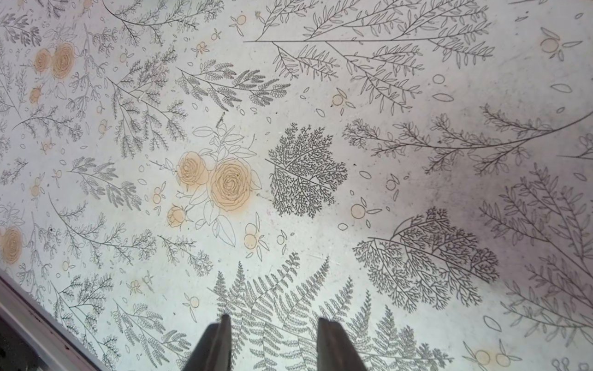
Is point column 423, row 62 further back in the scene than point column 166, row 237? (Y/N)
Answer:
N
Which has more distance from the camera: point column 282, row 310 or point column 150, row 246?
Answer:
point column 150, row 246
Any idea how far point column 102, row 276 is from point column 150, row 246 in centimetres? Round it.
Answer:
6 centimetres
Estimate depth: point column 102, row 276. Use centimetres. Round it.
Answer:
28 centimetres
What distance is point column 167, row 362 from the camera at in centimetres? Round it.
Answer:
25 centimetres
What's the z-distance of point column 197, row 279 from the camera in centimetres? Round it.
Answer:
25 centimetres
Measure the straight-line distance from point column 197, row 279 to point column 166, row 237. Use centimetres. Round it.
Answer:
4 centimetres
